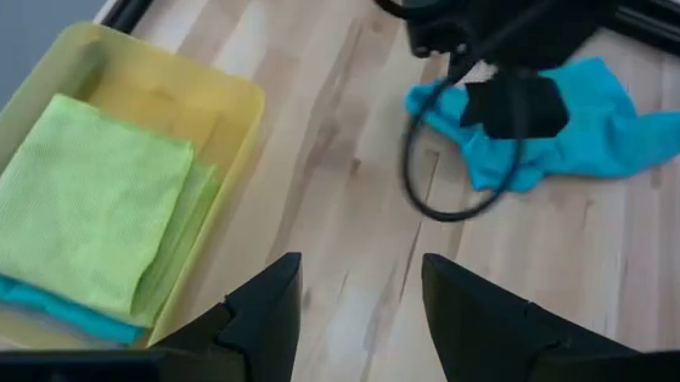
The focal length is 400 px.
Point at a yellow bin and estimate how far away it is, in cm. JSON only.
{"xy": [146, 85], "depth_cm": 39.8}
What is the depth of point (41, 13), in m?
1.36
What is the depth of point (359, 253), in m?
0.38
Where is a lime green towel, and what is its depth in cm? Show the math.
Pixel: (65, 229)
Opposite edges: (39, 287), (104, 115)
Size in pixels = √((104 - 39)² + (287 - 115)²) = 184 px
Actual size ≈ 14.0 cm
Depth = focal length × actual size / size in pixels = 400 × 14.0 / 184 = 30.4 cm
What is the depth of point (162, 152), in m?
0.32
